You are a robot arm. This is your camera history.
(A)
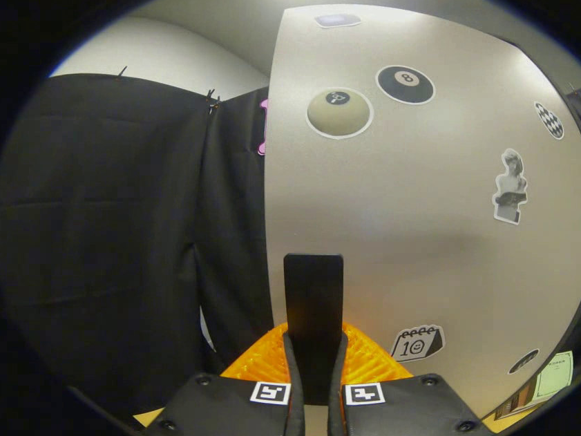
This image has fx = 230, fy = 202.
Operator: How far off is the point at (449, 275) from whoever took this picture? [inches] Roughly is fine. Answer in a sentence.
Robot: It's roughly 5 inches from the lens.
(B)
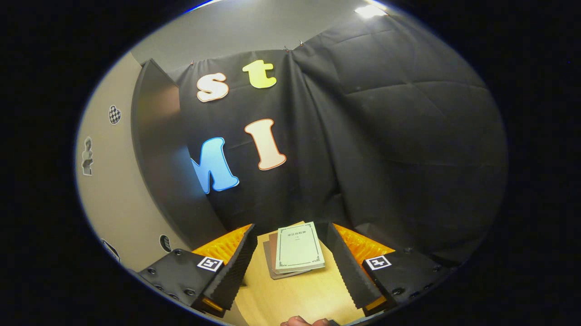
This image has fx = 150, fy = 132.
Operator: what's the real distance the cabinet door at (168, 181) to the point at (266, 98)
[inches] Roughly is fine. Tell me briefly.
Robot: ~29 inches
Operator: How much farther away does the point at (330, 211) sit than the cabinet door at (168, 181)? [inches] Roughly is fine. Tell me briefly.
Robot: 22 inches.
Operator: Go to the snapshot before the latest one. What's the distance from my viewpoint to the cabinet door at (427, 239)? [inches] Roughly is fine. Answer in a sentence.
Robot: The camera is 5 inches from the cabinet door at (427, 239).
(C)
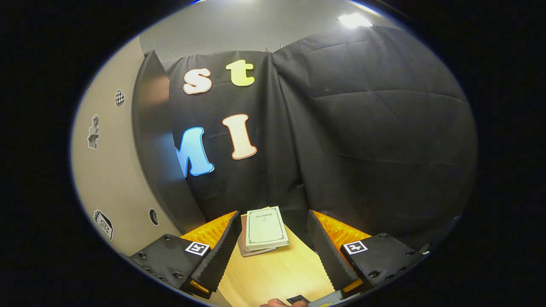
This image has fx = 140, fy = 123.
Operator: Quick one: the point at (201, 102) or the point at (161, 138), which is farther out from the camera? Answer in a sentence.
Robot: The point at (201, 102) is the more distant one.
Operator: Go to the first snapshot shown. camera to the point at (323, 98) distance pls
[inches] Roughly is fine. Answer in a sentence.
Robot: Its depth is about 6 inches.
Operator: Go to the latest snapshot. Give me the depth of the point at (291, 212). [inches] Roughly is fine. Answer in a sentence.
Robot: It's 35 inches away.
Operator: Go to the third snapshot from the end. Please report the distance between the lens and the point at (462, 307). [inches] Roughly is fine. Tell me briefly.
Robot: Depth: 4 inches.
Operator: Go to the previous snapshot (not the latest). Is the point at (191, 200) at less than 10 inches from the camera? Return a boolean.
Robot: false
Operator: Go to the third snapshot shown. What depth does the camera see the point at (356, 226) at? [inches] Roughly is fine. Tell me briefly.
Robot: Depth: 25 inches.
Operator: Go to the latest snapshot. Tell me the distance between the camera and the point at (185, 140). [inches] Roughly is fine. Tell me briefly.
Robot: 25 inches, roughly.
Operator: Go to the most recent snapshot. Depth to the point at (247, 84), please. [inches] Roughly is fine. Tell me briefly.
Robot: Maybe 32 inches.
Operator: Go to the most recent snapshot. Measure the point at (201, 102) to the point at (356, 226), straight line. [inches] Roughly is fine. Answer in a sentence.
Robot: They're about 51 inches apart.
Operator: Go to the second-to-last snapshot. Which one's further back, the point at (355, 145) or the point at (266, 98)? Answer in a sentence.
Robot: It's the point at (266, 98).
